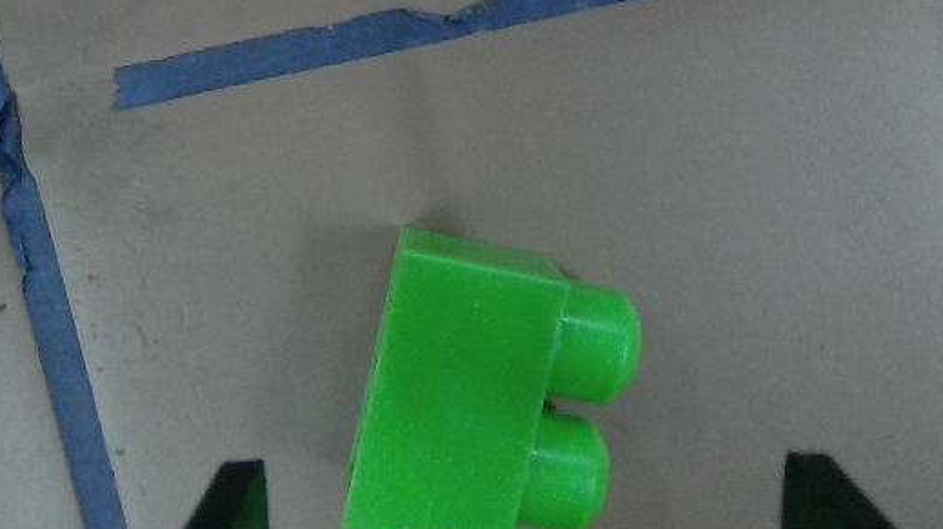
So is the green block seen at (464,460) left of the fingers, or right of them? From what I can see, left.
